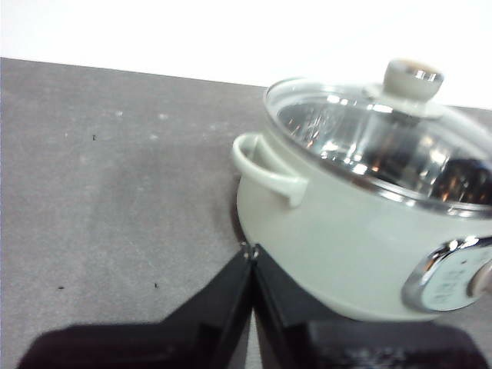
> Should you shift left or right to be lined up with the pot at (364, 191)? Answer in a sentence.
To grasp the pot at (364, 191), the jaws have to slide right.
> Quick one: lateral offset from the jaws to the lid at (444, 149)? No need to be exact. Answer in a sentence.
Lining my fingers up with the lid at (444, 149) takes a sideways move of 8 inches to the right.
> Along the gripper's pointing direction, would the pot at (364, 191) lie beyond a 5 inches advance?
No.
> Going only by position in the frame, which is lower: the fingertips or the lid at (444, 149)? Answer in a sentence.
In the frame, the fingertips appear lower than the lid at (444, 149).
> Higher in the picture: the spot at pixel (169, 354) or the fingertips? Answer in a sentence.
In the picture, the fingertips appear higher than the spot at pixel (169, 354).
